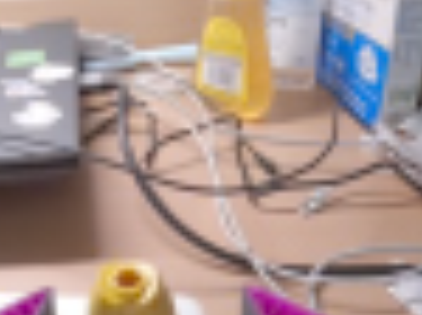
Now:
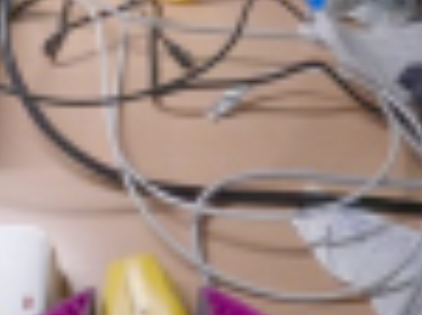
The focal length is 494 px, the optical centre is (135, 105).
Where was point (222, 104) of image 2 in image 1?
[310, 202]
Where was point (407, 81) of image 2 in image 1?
out of view
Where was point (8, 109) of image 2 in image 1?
[116, 208]
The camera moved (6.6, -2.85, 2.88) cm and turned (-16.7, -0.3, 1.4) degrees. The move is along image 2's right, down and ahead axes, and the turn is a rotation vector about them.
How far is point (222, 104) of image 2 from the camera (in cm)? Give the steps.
Match in image 1: (310, 202)
Lens distortion: too large to triangulate
Depth by eye ≈ 27.5 cm
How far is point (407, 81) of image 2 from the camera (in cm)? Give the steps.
Match in image 1: out of view, so can't triangulate
Depth by eye ≈ 26.9 cm
